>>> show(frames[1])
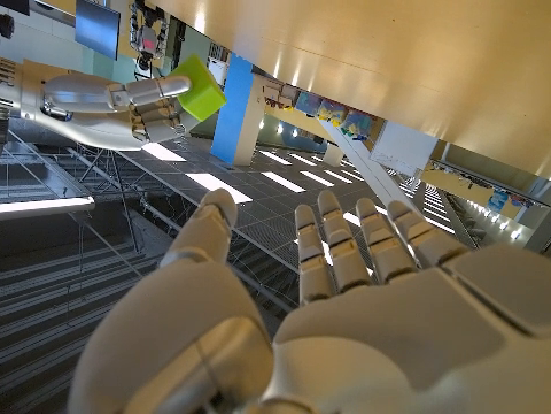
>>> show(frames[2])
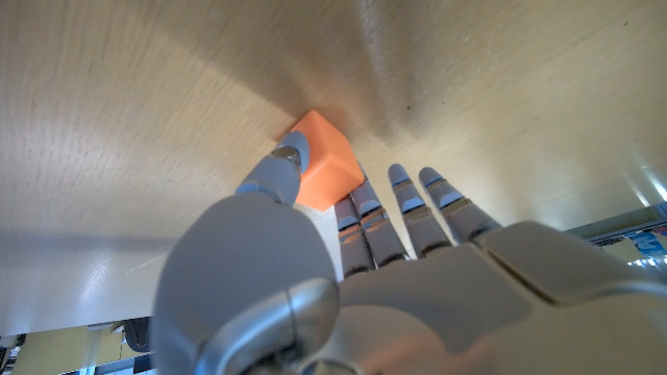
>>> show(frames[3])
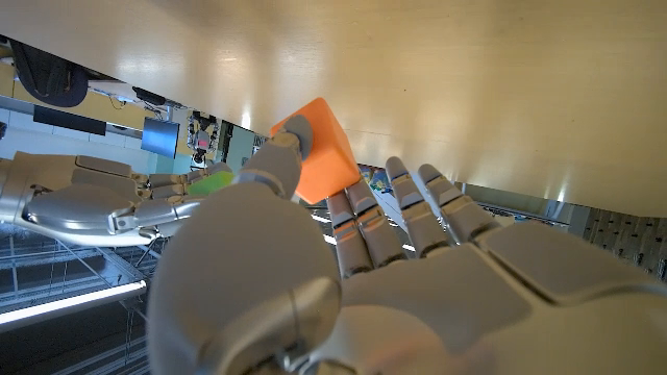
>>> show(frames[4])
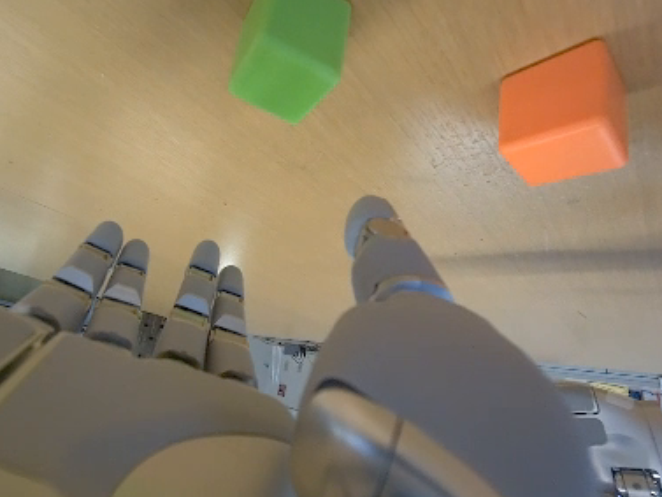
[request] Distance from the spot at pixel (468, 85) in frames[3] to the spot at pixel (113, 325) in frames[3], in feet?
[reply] Around 15.9 ft, point to point.
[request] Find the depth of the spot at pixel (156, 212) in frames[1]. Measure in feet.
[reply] Somewhere near 14.6 ft.
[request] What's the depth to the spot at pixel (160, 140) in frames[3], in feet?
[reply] Maybe 8.3 ft.
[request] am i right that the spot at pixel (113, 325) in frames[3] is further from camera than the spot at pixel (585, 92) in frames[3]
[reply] yes
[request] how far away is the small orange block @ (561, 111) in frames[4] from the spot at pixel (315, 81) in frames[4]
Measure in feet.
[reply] Around 0.4 ft, point to point.
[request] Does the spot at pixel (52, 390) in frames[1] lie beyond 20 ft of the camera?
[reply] no
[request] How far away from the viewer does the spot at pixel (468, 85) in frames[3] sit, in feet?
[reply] Around 1.0 ft.
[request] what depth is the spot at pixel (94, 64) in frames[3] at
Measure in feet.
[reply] The spot at pixel (94, 64) in frames[3] sits about 2.1 ft away.
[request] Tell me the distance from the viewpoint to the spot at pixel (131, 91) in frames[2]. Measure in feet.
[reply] I'd estimate 0.4 ft.
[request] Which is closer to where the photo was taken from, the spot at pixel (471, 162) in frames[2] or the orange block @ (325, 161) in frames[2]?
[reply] The orange block @ (325, 161) in frames[2] is closer to the camera.
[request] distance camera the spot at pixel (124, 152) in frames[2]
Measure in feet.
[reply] 0.5 ft or so.
